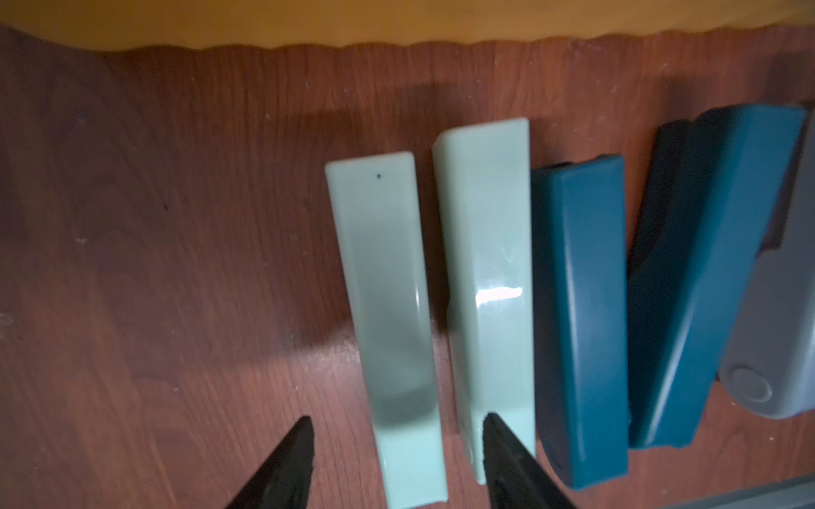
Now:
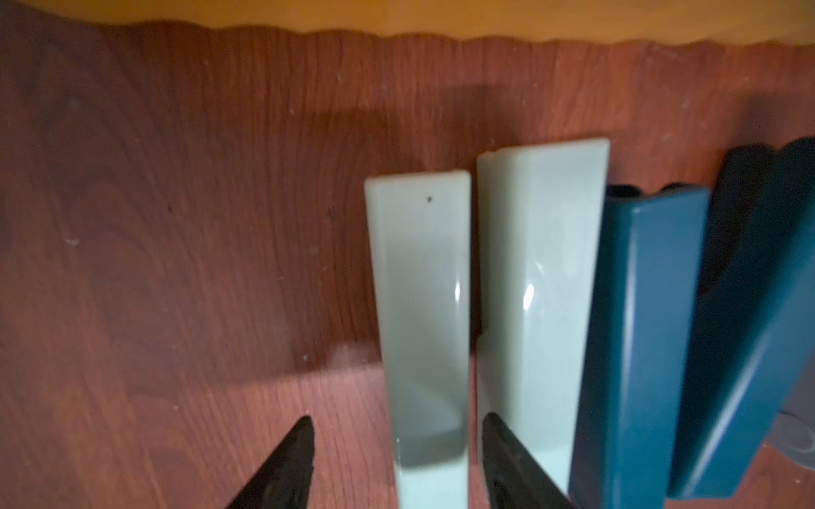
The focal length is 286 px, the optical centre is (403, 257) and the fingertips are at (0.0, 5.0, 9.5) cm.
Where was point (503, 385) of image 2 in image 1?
[465, 349]
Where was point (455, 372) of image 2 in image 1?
[418, 335]
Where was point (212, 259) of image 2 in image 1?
[204, 250]
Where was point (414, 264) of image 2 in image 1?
[371, 235]
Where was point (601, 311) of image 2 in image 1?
[545, 269]
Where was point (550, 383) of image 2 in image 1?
[505, 342]
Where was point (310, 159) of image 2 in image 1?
[286, 157]
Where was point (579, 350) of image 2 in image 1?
[527, 308]
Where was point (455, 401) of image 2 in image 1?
[421, 363]
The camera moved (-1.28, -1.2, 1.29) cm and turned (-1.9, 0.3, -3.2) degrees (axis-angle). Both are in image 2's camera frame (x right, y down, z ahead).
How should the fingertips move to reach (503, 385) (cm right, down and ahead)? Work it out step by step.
In image 1: (465, 349)
Lens distortion: small
Corrected for the turn = (465, 349) rotated by (1.9, -0.3, 3.2) degrees = (458, 342)
Shift in x = 458 - 503 = -45 px
Pixels from centre = 458 - 403 = 55 px
Depth = (focal length · move right - pixels from centre · move ahead) / shift = (286 · (-1.28) - 55 · 1.29) / (-45) = (-366.08 - 70.95) / (-45) = -437.03 / (-45) = 9.7 cm
Right of the camera ≈ 3.4 cm
Down from the camera ≈ 4.1 cm
Offset = (right, down, depth) - fingertips = (3.4, 4.1, 9.7) - (0.0, 5.0, 9.5) = (3.4, -0.9, 0.2) cm
Between the fingers? maybe
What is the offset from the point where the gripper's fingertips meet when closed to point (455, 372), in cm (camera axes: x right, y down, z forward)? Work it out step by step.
In image 1: (418, 335)
Lens distortion: small
Corrected for the turn = (418, 335) rotated by (1.9, -0.3, 3.2) degrees = (412, 326)
Shift in y = 326 - 372 = -46 px
Pixels from centre = 326 - 257 = 69 px
Depth = (focal length · move down - pixels from centre · move ahead) / shift = (286 · (-1.2) - 69 · 1.29) / (-46) = (-343.2 - 89.01) / (-46) = -432.21 / (-46) = 9.4 cm
Right of the camera ≈ 1.7 cm
Down from the camera ≈ 3.5 cm
Offset = (right, down, depth) - fingertips = (1.7, 3.5, 9.4) - (0.0, 5.0, 9.5) = (1.7, -1.5, -0.1) cm
Between the fingers? maybe
